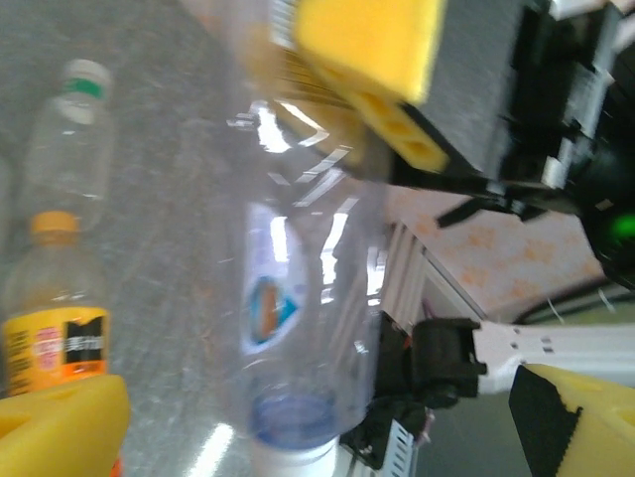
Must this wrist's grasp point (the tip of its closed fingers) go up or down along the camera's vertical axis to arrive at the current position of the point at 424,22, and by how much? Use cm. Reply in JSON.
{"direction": "up", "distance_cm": 8.9}

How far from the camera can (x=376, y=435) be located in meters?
0.463

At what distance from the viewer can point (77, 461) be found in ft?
0.253

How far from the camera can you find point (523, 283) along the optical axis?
0.698 m

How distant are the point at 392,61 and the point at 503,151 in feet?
0.184

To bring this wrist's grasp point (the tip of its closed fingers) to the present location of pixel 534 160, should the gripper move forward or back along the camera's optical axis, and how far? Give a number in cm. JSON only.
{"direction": "forward", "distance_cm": 3.9}

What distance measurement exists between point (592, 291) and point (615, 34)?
604 mm

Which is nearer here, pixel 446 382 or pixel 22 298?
pixel 22 298

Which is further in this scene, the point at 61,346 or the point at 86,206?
the point at 86,206

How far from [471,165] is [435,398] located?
0.351m

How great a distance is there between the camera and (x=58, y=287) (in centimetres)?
26.7

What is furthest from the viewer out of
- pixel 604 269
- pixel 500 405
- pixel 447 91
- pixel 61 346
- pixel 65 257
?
pixel 500 405

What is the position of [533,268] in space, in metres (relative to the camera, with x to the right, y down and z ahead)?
(0.382, 0.051, 0.672)

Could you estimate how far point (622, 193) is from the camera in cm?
20.1

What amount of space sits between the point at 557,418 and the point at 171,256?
0.368 m

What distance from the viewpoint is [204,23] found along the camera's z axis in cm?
59.1

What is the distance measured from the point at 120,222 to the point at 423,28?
0.348 meters

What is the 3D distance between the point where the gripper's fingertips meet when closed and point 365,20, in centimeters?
9.2

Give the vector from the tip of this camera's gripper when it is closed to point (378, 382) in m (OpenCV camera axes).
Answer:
(0.076, 0.132, 0.363)

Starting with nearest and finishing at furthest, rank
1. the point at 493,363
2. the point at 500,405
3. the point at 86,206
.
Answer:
the point at 86,206
the point at 493,363
the point at 500,405

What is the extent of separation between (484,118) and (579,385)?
0.252 feet

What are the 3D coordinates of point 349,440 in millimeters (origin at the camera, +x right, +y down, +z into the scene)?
(41, 224, 432)

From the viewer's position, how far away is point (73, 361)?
0.817ft

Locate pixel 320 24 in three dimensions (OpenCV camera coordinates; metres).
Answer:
(0.002, -0.057, 0.103)

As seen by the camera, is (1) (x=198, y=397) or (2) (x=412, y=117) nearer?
(2) (x=412, y=117)

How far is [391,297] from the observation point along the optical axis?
60.4cm

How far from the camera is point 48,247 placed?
283 mm
